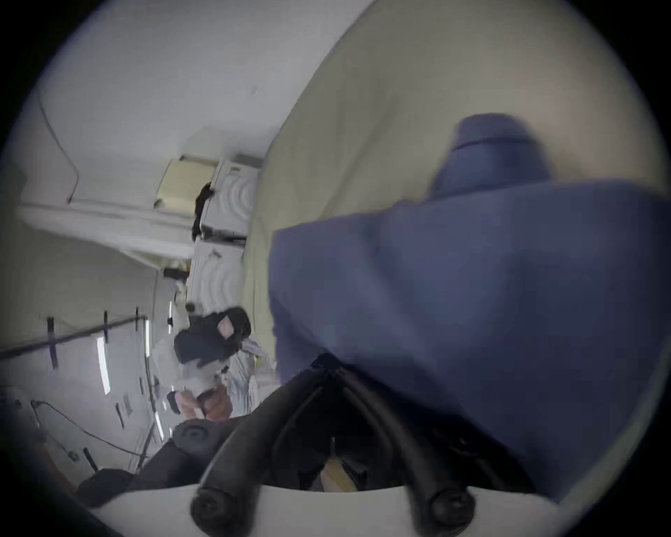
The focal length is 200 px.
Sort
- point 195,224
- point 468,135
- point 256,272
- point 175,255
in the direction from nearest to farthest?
point 468,135 → point 256,272 → point 195,224 → point 175,255

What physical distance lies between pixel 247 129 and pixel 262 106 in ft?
0.819

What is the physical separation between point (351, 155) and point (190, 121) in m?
1.556

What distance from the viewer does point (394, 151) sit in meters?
0.132

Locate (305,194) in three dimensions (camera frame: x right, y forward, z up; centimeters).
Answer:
(-4.4, 28.0, 11.1)

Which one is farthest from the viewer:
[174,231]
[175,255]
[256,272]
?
[175,255]

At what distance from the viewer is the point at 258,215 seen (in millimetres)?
741

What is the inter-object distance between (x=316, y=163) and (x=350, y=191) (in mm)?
129

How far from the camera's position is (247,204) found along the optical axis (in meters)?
1.264

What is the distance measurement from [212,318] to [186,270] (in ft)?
4.123

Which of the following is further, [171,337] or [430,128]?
[171,337]

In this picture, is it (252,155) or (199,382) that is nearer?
(199,382)

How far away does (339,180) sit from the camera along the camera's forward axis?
0.647 feet

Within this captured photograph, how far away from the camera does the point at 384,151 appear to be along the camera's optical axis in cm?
14.2

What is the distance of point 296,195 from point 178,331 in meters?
0.274

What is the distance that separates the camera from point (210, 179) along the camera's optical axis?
130.2cm

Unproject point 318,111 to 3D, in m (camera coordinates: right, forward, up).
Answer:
(-0.035, 0.319, 0.318)

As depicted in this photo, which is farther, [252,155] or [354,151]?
[252,155]

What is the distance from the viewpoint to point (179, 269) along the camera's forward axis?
105.1 cm

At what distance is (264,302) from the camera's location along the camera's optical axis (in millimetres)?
434

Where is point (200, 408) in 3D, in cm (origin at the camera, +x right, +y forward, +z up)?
(-19.0, 18.9, -19.7)

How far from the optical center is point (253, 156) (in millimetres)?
1374

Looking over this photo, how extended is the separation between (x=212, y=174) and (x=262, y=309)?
1.482m
